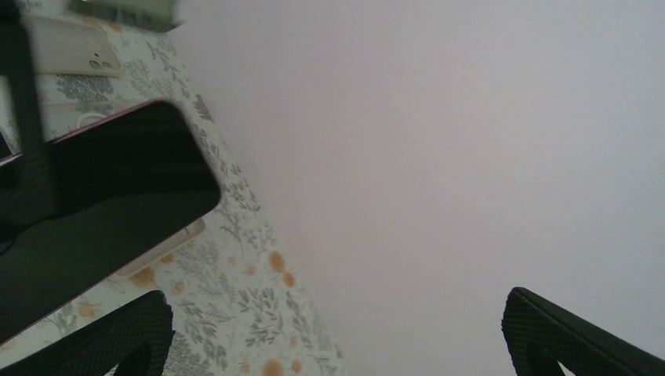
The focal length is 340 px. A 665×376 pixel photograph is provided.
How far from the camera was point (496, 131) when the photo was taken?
0.444 m

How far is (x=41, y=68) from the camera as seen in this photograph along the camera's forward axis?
40.1 cm

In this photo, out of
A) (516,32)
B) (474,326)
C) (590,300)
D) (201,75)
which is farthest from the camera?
(201,75)

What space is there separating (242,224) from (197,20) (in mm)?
365

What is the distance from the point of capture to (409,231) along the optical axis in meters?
0.527

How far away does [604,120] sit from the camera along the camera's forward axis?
0.397 m

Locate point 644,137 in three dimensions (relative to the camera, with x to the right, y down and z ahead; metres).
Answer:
(0.359, -0.062, 0.386)

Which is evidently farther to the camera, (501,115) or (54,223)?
(501,115)

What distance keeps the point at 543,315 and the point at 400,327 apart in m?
0.545

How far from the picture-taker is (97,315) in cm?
34.5

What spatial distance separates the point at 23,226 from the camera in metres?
0.153

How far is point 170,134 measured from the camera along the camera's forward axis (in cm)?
18.0

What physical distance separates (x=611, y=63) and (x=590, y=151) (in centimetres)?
10.1

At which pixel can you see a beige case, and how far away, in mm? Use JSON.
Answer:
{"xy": [71, 51], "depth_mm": 442}

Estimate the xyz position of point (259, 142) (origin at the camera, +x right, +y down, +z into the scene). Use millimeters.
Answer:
(-132, -85, 596)

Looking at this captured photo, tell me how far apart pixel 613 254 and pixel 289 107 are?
50.0cm

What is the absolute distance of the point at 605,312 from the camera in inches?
17.63

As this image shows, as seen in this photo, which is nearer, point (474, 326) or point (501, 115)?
point (501, 115)
